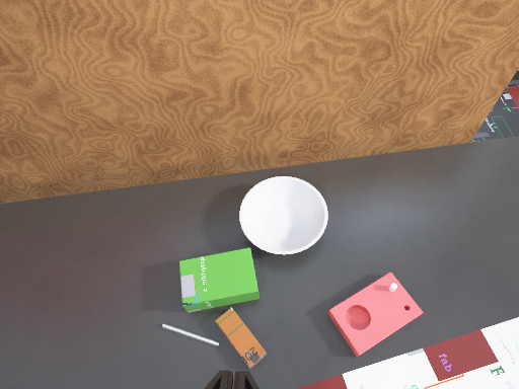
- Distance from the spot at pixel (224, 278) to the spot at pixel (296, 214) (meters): 0.10
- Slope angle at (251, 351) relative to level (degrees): 0
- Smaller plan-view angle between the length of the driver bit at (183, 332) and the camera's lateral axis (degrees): 18
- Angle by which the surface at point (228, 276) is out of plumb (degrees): 90
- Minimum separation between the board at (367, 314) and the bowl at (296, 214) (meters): 0.06
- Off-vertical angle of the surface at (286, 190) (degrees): 41
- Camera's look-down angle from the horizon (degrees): 59
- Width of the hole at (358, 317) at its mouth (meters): 0.02
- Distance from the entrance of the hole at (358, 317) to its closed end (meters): 0.01
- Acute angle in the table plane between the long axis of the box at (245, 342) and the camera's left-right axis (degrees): 51
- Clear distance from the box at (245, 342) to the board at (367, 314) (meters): 0.07
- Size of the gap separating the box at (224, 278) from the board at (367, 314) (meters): 0.06
